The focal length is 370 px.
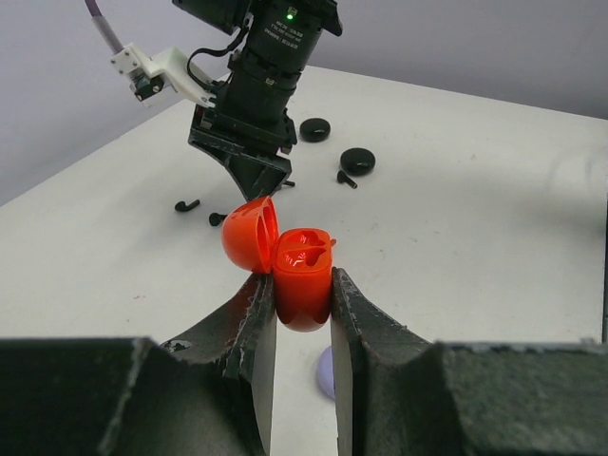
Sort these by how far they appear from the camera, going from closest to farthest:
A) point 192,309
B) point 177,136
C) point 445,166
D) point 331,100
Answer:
point 192,309
point 445,166
point 177,136
point 331,100

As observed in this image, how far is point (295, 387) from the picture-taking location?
1.025ft

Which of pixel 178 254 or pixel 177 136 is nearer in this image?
pixel 178 254

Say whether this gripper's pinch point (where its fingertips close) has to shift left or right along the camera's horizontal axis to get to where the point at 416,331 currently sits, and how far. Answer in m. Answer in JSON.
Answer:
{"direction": "right", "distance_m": 0.104}

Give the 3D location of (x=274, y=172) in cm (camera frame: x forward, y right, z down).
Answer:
(37.7, -3.1, -6.0)

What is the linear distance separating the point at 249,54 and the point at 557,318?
0.36 metres

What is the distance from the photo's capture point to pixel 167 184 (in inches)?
20.59

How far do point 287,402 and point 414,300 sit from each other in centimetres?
15.6

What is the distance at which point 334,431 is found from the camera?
0.28 meters

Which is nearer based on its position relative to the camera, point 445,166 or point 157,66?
point 157,66

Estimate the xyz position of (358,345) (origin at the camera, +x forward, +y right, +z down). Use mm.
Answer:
(74, 11, 23)

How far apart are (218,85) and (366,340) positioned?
329mm

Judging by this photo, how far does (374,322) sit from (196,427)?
51mm

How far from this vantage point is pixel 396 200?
18.76 inches

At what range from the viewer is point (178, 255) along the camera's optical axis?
1.398 feet

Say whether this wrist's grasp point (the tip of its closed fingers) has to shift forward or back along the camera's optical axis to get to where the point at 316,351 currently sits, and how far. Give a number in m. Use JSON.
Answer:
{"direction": "forward", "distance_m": 0.185}

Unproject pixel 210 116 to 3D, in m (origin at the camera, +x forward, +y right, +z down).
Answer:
(0.332, -0.084, -0.103)

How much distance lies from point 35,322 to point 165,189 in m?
0.22

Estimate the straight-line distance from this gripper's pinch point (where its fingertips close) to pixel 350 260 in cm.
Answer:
26.4

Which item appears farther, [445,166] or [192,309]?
[445,166]

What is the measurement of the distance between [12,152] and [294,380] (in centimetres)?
51.2

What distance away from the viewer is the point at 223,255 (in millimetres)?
423

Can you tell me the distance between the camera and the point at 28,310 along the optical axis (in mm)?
381

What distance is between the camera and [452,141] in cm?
56.8

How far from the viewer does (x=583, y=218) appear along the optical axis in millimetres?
437

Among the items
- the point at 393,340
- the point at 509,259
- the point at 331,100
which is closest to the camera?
the point at 393,340

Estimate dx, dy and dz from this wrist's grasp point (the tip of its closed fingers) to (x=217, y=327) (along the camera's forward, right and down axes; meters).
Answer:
(-0.064, -0.020, 0.004)
